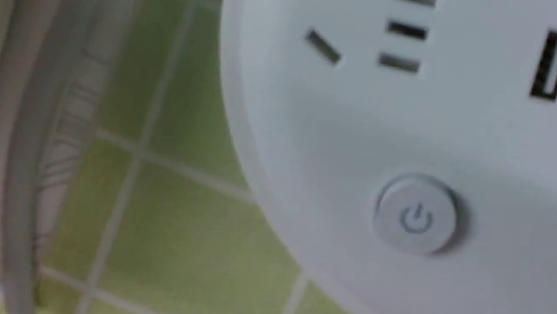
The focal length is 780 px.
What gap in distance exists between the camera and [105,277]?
202mm

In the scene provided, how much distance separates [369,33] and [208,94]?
54 mm

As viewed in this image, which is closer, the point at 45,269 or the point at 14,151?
the point at 14,151

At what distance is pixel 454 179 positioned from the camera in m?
0.145

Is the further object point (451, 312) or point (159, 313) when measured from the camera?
point (159, 313)

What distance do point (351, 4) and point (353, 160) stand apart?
30mm

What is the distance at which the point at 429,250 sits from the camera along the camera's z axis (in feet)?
0.486

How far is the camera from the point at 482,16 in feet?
0.443

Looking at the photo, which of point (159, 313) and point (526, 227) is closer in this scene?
point (526, 227)

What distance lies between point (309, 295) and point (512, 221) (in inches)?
2.52

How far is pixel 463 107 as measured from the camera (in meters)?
0.140

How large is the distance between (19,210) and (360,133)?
0.085 meters

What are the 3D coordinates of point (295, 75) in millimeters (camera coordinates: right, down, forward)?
(3, -15, 146)

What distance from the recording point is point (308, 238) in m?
0.157

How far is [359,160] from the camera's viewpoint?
0.148 meters

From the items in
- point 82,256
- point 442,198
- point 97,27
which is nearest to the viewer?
point 442,198

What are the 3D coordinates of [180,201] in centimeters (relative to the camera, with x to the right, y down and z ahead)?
(-2.3, 1.0, 19.2)

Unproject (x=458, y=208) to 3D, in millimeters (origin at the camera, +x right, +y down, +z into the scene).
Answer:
(34, 10, 146)

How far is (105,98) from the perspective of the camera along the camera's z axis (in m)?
0.188

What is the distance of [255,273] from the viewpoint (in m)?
0.194

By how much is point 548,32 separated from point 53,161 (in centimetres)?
11.7

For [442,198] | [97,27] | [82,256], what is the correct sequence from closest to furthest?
[442,198]
[97,27]
[82,256]
